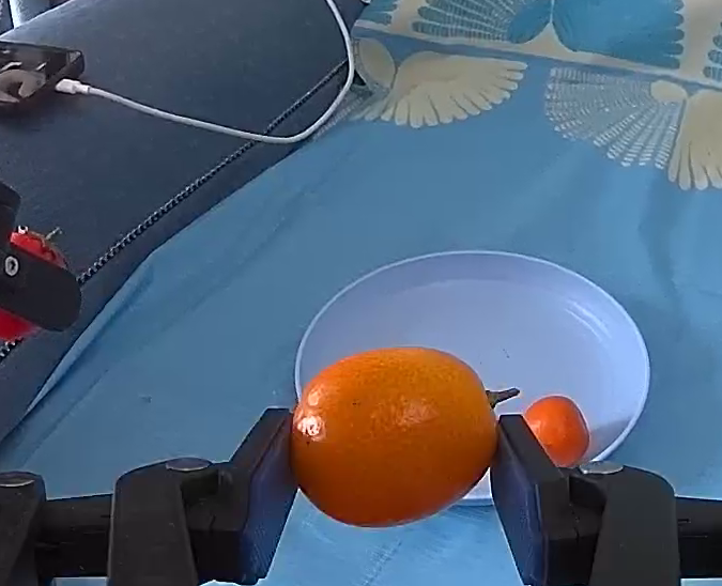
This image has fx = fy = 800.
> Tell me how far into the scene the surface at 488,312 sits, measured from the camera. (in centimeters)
48 centimeters
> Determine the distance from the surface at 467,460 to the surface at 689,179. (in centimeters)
52 centimeters
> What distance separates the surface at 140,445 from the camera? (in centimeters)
43 centimeters
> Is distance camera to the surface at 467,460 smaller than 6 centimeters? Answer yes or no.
no
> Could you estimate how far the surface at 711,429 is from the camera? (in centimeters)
40 centimeters
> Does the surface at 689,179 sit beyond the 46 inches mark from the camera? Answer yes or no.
no
